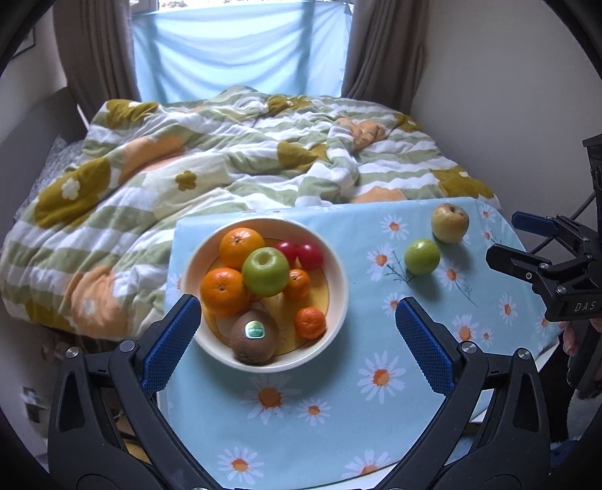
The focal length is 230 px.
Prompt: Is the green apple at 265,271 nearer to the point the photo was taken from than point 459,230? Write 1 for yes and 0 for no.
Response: 1

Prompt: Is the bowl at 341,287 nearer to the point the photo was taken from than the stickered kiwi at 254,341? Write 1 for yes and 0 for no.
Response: 0

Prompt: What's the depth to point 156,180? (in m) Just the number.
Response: 0.583

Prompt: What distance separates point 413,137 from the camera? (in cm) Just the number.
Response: 92.3

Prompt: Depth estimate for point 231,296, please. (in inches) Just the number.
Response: 9.1

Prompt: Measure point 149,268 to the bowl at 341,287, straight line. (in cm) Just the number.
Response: 42.8

